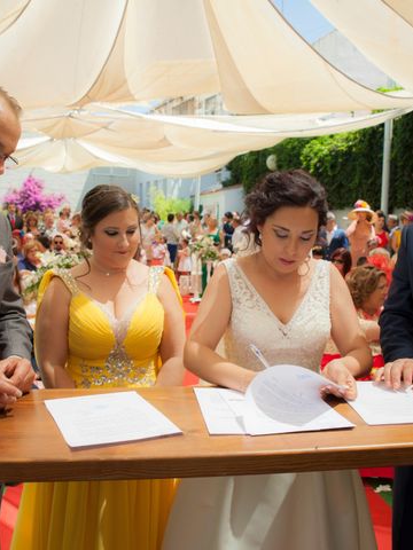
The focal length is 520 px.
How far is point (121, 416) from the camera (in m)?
1.449
